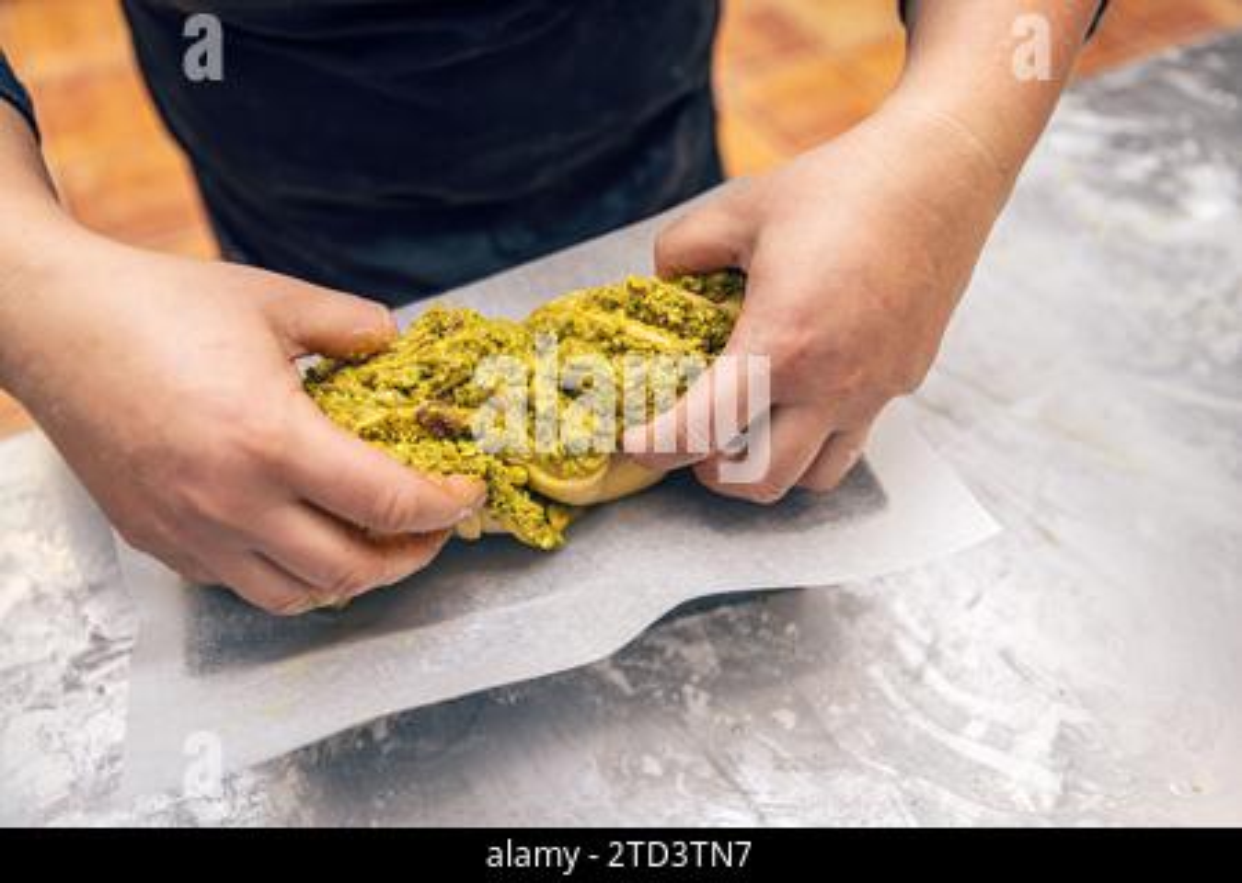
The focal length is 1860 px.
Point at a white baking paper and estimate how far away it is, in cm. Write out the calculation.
Location: (509, 583)
Edge pixels: (136, 707), (931, 451)
Size in pixels = √((931 − 136)² + (707 − 451)²) = 835 px
Real size ≈ 32.6 cm
Distance from the camera = focal length × real size ÷ size in pixels = 1860 × 32.6 ÷ 835 = 72.6 cm
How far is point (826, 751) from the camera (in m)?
0.72
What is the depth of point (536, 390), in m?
0.74
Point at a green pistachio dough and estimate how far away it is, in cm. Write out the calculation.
Location: (583, 349)
Edge pixels: (351, 431), (732, 321)
Size in pixels = √((732 − 351)² + (431 − 321)²) = 397 px
Real size ≈ 15.7 cm
Distance from the camera = focal length × real size ÷ size in pixels = 1860 × 15.7 ÷ 397 = 73.6 cm
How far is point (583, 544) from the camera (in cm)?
74.7
